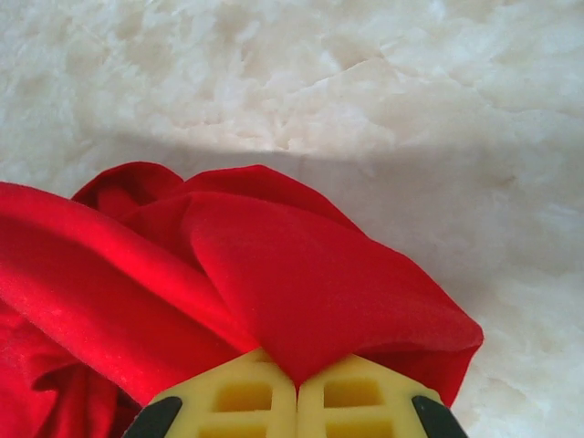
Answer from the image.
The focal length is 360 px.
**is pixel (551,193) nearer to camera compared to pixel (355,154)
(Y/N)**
Y

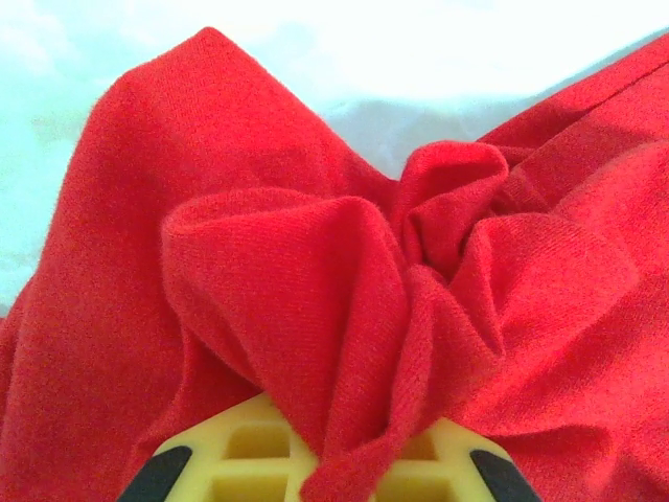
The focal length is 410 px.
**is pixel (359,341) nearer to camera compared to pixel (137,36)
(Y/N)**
Y

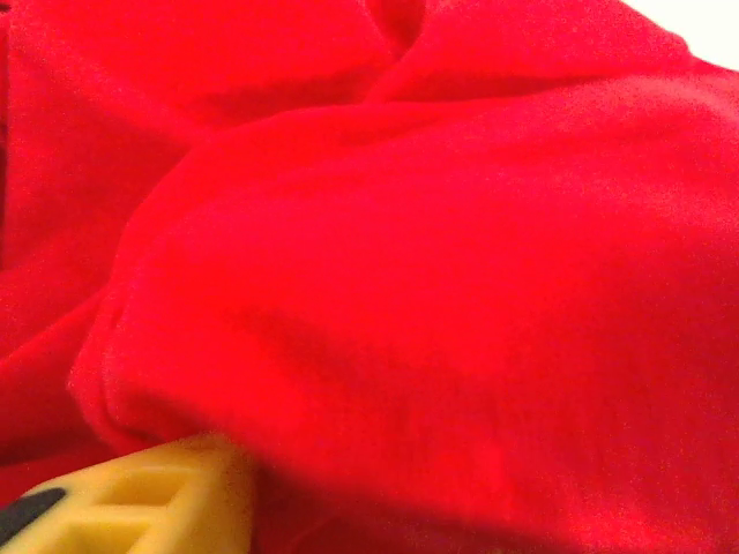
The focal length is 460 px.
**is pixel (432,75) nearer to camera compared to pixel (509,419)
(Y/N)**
N

